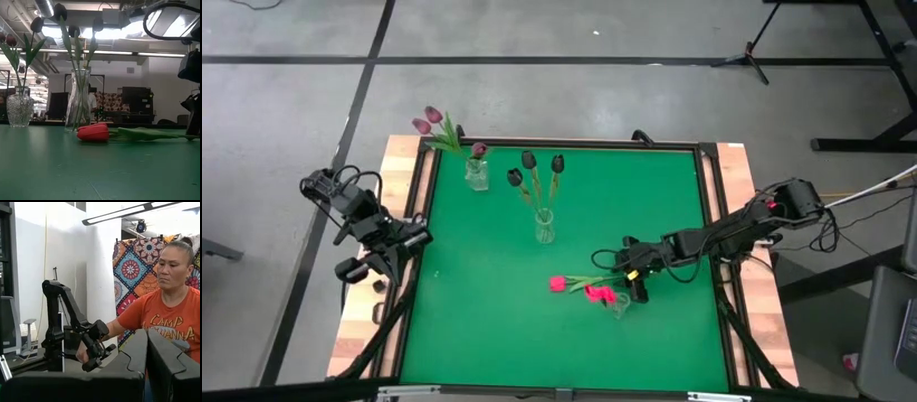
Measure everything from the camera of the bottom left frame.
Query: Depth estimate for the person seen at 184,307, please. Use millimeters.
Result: 853 mm
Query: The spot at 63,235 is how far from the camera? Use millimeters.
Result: 3512 mm
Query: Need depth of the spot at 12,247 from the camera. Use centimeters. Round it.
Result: 319 cm
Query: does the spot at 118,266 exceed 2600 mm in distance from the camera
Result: no
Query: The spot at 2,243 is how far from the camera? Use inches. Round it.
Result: 128 in
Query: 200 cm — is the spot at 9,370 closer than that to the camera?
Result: yes
